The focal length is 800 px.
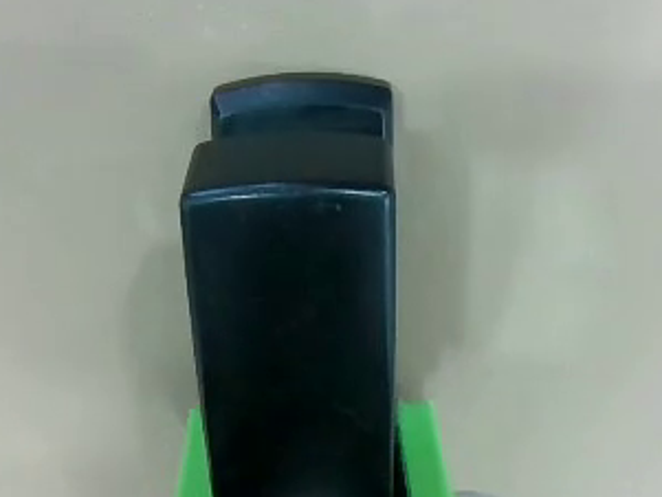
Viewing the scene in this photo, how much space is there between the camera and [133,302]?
0.161 m

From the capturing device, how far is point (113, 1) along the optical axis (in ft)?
0.469

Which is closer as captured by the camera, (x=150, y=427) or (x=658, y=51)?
(x=658, y=51)

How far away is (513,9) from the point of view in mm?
137

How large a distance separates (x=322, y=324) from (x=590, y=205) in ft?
0.218

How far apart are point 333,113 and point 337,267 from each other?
0.135ft

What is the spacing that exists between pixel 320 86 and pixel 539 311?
6.1 centimetres

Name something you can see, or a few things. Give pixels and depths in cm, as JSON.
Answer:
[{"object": "small black stapler", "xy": [291, 346], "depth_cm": 10.8}]

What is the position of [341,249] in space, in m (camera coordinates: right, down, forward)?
(0.001, 0.000, 0.103)

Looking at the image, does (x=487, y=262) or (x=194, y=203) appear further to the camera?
(x=487, y=262)

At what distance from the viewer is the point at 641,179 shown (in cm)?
14.4

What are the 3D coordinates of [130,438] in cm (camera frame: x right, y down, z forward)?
(-4.4, 4.3, 17.1)

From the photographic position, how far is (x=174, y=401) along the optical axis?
16.7 centimetres

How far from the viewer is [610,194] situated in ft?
0.476

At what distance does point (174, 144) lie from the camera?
15.0 cm

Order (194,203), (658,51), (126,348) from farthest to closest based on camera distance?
1. (126,348)
2. (658,51)
3. (194,203)

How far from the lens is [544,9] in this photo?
136mm

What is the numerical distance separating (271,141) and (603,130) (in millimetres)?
68
